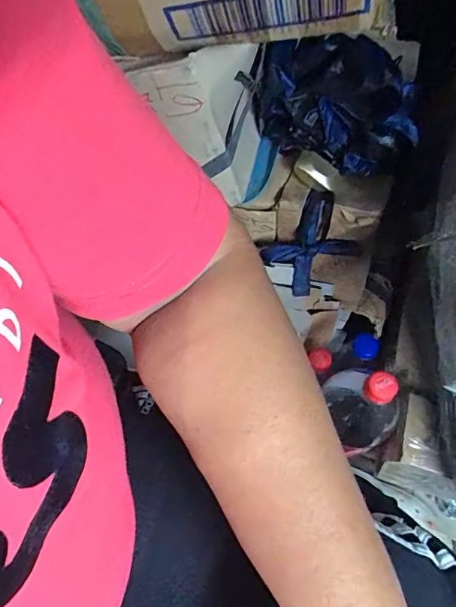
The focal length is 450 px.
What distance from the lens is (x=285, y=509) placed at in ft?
0.618

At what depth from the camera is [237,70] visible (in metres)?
0.408

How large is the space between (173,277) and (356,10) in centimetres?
29.0

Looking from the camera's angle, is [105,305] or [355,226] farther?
[355,226]

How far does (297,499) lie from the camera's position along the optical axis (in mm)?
188

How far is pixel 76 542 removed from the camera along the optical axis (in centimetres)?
18.2

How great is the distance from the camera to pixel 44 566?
0.537ft

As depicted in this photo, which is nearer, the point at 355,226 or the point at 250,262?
the point at 250,262

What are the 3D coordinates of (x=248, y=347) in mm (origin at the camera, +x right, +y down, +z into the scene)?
(9, 20, 206)

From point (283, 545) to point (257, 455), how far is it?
3.9 cm

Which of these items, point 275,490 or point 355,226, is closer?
point 275,490

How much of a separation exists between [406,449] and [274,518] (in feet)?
1.241

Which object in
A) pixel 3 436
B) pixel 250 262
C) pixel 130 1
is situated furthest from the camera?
pixel 130 1

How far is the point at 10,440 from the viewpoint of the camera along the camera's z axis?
0.445 feet

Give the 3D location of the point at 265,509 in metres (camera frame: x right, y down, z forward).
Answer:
(0.016, 0.089, 0.194)

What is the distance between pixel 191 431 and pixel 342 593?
92 mm

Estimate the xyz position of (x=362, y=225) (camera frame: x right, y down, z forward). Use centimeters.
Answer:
(13.7, -8.0, 46.9)

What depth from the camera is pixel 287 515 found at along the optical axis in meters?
0.188

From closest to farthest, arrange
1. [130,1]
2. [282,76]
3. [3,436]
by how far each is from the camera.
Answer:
[3,436] < [130,1] < [282,76]

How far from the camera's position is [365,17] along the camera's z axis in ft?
1.212

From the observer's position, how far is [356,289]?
0.566 metres

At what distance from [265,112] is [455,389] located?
341 millimetres
